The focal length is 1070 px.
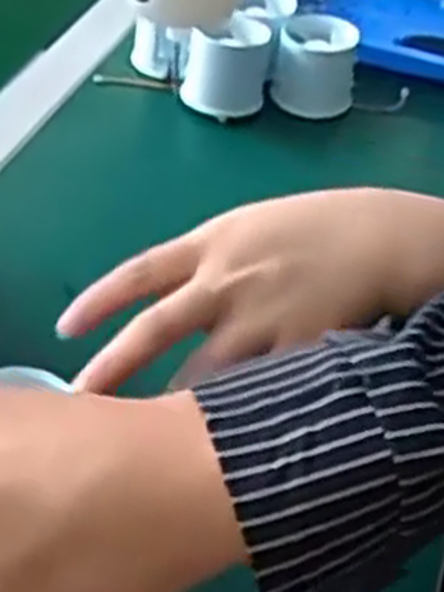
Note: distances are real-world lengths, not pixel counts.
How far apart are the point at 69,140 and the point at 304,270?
298 millimetres

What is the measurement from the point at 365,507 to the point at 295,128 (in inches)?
17.55

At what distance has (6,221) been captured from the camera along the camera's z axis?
0.613m

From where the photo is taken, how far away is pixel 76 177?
0.662 metres

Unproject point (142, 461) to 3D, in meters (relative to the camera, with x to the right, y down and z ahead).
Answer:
(-0.023, 0.046, 0.312)

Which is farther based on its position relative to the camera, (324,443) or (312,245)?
(312,245)

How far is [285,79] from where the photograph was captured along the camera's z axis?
2.359 ft

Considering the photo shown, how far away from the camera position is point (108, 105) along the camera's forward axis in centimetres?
71.7

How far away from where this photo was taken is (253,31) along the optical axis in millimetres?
709

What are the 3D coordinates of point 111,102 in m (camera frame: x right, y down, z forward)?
(-0.075, -0.132, 0.720)

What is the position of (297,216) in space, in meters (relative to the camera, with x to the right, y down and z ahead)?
(0.031, -0.033, 0.443)

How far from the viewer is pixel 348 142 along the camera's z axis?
73.2 cm

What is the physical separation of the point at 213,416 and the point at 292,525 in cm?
3.9

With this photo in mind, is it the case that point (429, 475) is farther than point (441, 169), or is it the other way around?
point (441, 169)

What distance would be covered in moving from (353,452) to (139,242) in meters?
0.333

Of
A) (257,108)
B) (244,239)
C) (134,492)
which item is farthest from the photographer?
(257,108)

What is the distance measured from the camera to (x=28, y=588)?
0.307 m

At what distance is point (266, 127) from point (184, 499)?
17.56 inches

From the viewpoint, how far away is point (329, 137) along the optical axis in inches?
28.71

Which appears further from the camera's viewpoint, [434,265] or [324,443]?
[434,265]

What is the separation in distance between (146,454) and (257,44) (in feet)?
1.428

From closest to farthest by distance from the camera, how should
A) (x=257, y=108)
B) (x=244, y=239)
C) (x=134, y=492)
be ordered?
(x=134, y=492) < (x=244, y=239) < (x=257, y=108)

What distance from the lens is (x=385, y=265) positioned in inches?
17.28
